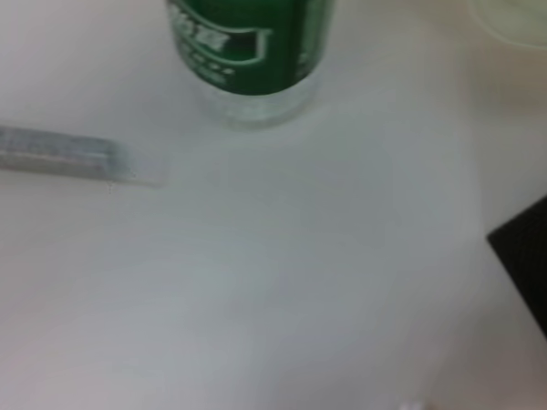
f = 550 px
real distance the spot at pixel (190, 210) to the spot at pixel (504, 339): 12.9 centimeters
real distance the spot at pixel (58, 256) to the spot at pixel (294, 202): 9.2 centimeters
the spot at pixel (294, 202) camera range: 22.0 centimeters
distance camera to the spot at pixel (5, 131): 21.2 centimeters
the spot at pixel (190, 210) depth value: 21.7 centimeters
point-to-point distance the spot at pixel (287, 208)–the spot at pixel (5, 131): 11.0 centimeters
